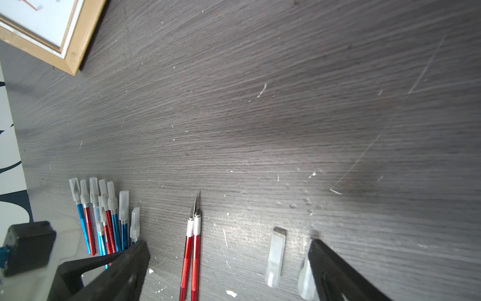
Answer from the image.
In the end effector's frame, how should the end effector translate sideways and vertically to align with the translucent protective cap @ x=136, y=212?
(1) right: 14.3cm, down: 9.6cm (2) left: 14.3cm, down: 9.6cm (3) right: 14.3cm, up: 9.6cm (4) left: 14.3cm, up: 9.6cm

2

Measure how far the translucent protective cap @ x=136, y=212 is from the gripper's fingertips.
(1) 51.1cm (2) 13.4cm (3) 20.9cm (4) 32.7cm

3

